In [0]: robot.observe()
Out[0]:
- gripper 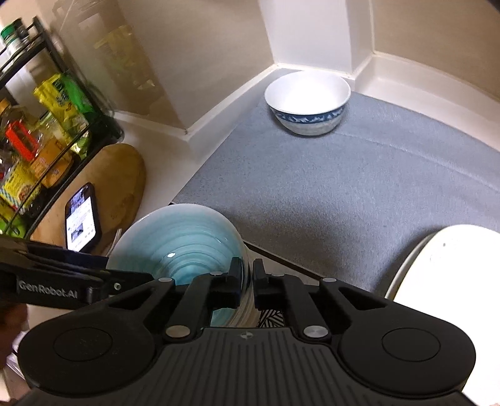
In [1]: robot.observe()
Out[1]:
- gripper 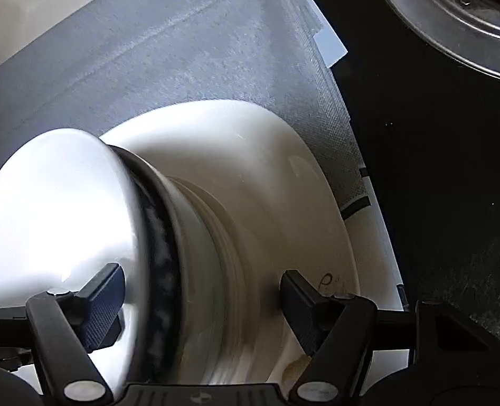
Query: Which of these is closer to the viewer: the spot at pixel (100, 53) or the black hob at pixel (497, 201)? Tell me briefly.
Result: The black hob at pixel (497, 201), it seems.
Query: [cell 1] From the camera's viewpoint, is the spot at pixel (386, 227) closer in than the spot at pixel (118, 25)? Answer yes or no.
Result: Yes.
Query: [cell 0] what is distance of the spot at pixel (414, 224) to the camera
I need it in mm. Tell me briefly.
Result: Around 202 millimetres.
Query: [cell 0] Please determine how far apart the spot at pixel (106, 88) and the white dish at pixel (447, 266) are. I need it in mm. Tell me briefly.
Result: Estimated: 624 millimetres.
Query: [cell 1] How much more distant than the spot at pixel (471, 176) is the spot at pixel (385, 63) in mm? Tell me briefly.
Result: 34 millimetres more distance.
